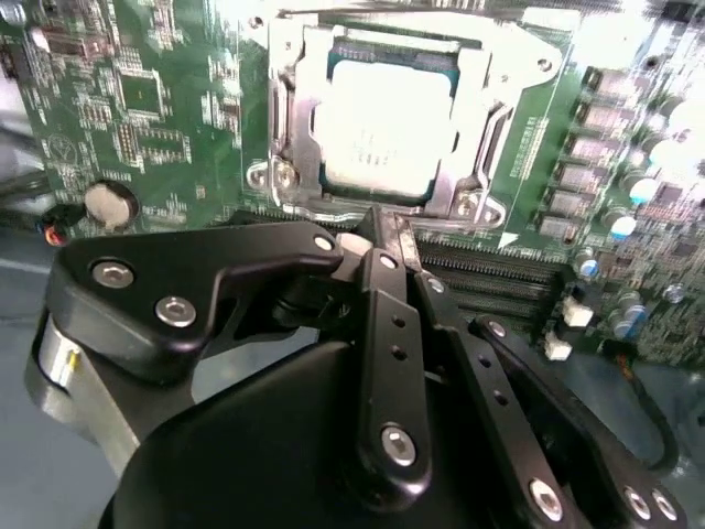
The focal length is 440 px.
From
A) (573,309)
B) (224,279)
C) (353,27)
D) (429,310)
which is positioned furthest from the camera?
(573,309)

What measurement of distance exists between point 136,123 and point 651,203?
0.656ft

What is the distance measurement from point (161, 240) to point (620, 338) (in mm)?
201

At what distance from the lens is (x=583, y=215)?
0.167m

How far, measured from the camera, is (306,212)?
17.9 cm

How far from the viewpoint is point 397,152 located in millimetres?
155

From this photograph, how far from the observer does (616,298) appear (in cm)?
18.7

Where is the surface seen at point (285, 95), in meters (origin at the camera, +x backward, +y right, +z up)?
(-0.151, -0.023, 0.058)

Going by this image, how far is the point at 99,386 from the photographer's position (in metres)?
0.069

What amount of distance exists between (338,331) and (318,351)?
23mm

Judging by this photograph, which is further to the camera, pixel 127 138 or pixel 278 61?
pixel 127 138

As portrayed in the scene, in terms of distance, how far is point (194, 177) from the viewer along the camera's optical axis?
0.181 metres

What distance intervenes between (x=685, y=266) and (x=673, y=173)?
4.4cm

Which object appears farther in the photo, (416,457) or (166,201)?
(166,201)

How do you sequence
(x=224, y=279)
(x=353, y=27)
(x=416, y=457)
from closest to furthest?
(x=416, y=457)
(x=224, y=279)
(x=353, y=27)

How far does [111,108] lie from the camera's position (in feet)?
0.555

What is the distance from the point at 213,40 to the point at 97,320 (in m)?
0.118

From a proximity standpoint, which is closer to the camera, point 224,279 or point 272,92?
point 224,279

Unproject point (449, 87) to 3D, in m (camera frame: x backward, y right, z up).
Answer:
(-0.141, 0.032, 0.056)

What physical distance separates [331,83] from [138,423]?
0.118 meters

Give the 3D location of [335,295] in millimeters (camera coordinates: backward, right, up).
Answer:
(-114, -4, -9)

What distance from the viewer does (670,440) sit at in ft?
0.539

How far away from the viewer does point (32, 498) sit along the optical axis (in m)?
0.133
